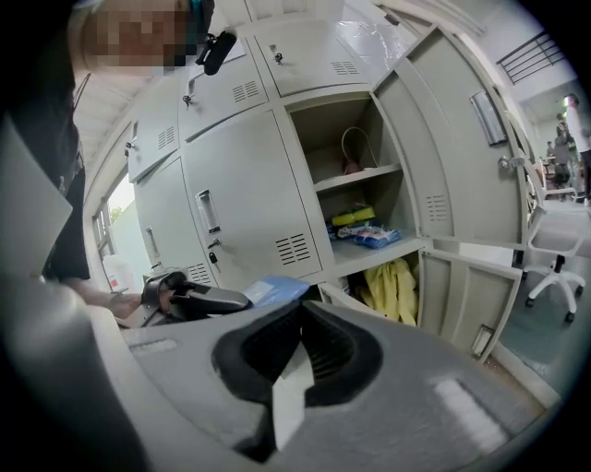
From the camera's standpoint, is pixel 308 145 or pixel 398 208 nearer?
pixel 398 208

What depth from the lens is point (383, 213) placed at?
55.2 cm

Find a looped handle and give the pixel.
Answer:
[351,148]

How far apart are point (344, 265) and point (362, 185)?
21.16 inches

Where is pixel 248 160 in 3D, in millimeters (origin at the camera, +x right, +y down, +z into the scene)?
(-115, -169, 296)

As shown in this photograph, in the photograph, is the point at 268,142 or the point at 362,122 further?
the point at 362,122

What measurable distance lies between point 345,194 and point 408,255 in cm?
42.8

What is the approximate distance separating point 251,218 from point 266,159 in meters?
0.144

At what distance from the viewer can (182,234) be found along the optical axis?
341 mm

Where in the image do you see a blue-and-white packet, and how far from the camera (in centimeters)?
(378, 237), 35.3 centimeters

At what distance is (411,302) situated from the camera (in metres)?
0.382

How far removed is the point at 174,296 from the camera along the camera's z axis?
140mm

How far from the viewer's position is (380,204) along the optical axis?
0.554m

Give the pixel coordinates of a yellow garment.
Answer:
[392,287]

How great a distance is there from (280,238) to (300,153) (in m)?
0.203

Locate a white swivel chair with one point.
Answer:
(560,253)

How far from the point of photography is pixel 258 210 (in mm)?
310

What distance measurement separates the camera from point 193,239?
340 mm

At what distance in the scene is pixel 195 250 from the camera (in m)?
0.344

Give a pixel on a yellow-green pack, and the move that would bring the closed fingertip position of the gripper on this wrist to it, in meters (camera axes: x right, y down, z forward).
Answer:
(353, 217), offset (0.238, -0.119, 0.451)

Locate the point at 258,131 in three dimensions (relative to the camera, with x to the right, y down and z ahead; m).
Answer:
(-0.096, -0.246, 0.288)

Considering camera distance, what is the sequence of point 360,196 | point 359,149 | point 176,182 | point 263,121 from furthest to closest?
1. point 360,196
2. point 359,149
3. point 176,182
4. point 263,121
